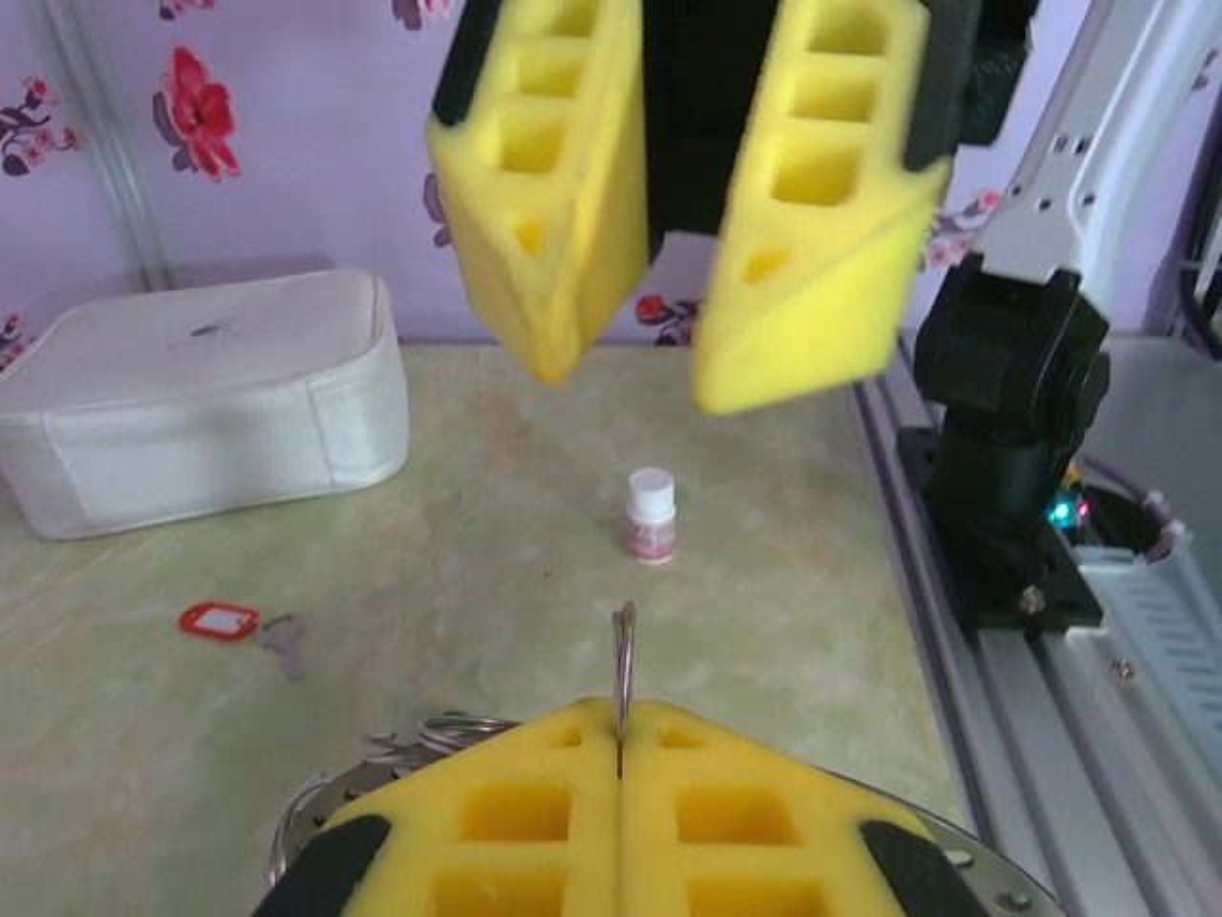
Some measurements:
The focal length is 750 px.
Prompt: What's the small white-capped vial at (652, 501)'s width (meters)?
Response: ~0.027 meters.

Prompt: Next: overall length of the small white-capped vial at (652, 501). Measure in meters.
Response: ~0.055 meters.

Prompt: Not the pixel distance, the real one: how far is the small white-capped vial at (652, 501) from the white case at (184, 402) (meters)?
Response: ~0.299 meters.

